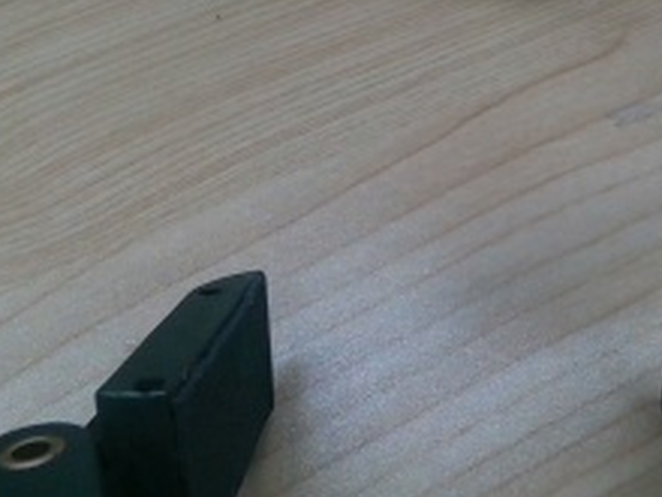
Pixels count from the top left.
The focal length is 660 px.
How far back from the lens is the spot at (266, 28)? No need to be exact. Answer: 6 inches.
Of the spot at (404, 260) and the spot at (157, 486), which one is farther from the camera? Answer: The spot at (404, 260).
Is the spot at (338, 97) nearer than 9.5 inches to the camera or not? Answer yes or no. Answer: Yes.
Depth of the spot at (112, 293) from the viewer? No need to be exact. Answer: 5 inches.
